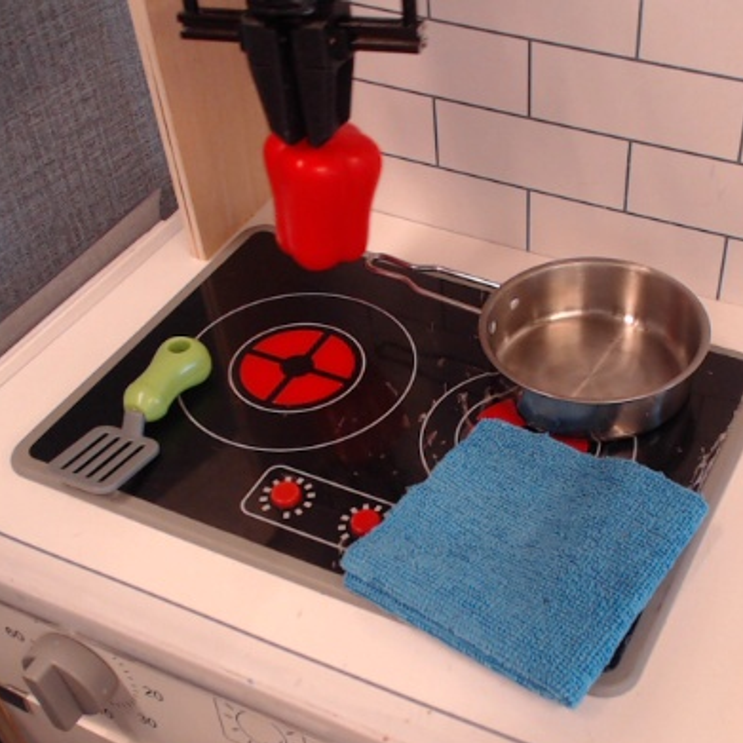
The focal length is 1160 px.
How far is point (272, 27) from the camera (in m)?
0.452
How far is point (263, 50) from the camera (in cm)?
45.5
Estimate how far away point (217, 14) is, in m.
0.464
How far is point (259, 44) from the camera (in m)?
0.454
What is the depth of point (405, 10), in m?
0.442
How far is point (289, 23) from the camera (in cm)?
45.5
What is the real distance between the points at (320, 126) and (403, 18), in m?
0.056
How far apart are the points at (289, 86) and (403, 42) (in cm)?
5.6
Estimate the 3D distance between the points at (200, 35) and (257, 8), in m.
0.030
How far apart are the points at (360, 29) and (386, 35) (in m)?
0.011
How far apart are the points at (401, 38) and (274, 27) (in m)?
0.051
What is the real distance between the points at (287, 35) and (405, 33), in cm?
5.0
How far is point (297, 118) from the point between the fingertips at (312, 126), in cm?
0.7
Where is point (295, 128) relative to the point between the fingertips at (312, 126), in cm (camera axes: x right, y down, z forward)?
-0.7, 0.1, -0.2
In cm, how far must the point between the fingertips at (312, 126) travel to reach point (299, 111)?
0.8
